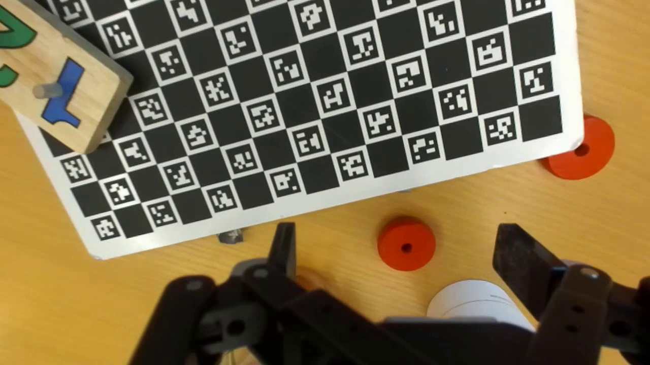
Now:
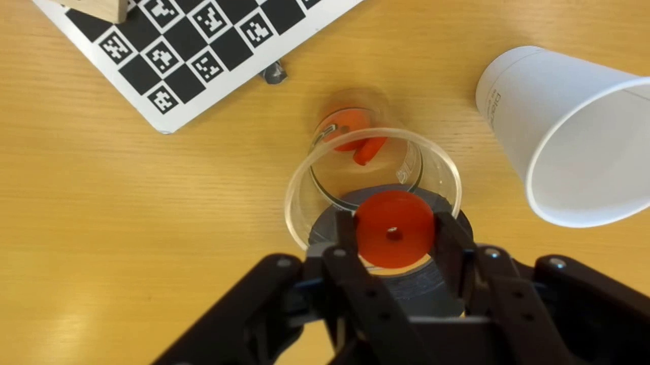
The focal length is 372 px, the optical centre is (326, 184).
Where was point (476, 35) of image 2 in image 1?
[438, 259]
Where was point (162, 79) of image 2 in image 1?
[112, 210]
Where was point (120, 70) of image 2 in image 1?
[72, 188]
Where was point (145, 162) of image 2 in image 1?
[69, 269]
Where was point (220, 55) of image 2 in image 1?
[178, 208]
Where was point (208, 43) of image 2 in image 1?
[170, 194]
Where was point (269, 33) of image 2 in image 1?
[233, 205]
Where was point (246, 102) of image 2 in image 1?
[195, 247]
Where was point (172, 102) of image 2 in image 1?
[114, 233]
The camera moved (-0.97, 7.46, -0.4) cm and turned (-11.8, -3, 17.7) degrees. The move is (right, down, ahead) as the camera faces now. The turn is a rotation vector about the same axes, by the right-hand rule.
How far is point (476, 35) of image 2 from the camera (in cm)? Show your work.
Match in image 1: (438, 259)
Lens distortion: small
Corrected for the turn = (438, 259) rotated by (11.8, 3, -17.7) degrees = (464, 143)
Disparity in y = 143 - 35 = 108 px
Pixels from centre = 143 - 184 = -41 px
Depth = (focal length * move down - pixels from centre * move ahead) / disparity = (372 * 7.46 - (-41) * (-0.4)) / 108 = (2775.12 - 16.4) / 108 = 2758.72 / 108 = 25.5 cm
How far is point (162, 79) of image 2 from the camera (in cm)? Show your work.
Match in image 1: (112, 210)
Lens distortion: small
Corrected for the turn = (112, 210) rotated by (11.8, 3, -17.7) degrees = (145, 193)
Disparity in y = 193 - 79 = 114 px
Pixels from centre = 193 - 184 = 9 px
Depth = (focal length * move down - pixels from centre * move ahead) / disparity = (372 * 7.46 - 9 * (-0.4)) / 114 = (2775.12 - (-3.6)) / 114 = 2778.72 / 114 = 24.4 cm
